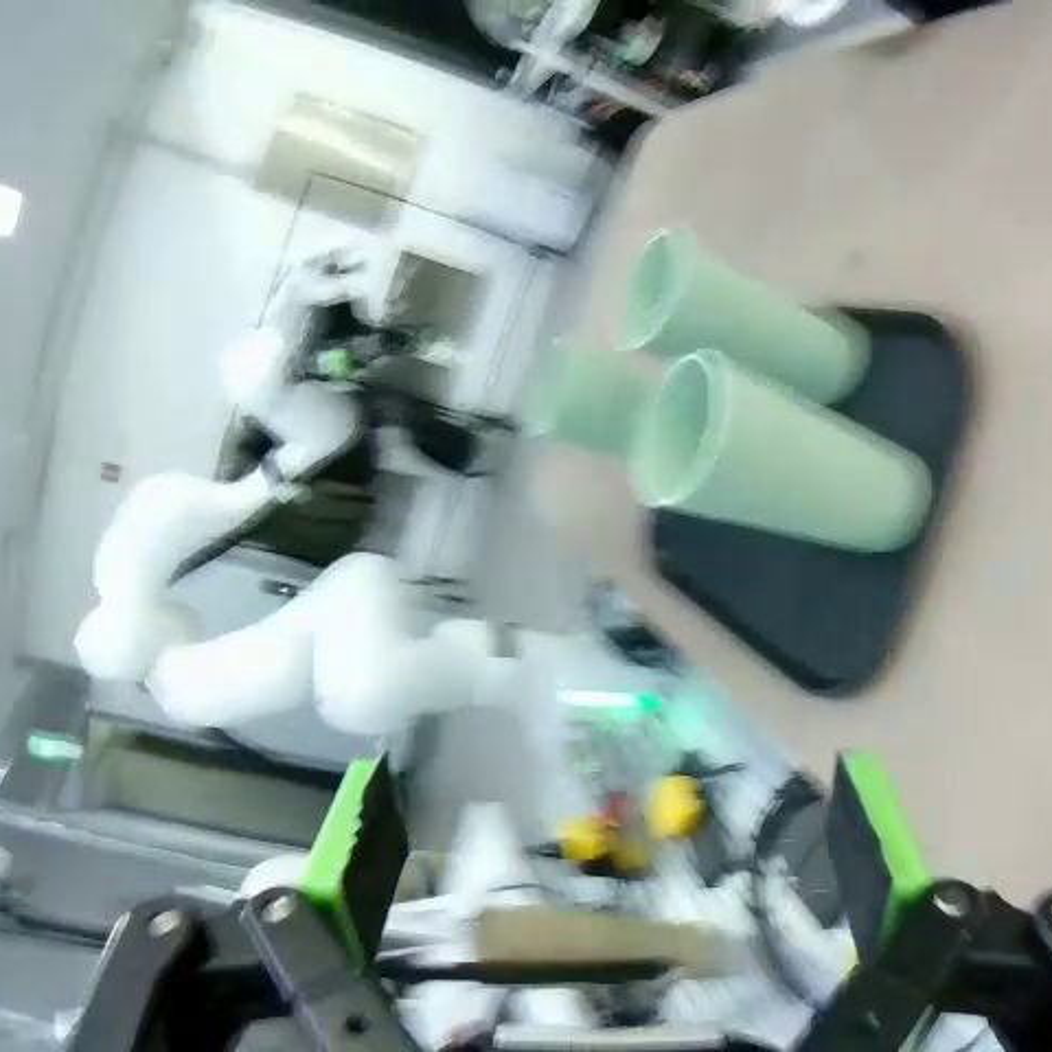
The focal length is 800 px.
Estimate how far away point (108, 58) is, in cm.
284.6
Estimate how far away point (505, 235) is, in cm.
408.4
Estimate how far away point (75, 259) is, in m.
3.49
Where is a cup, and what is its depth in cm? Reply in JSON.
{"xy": [735, 448], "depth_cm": 39.4}
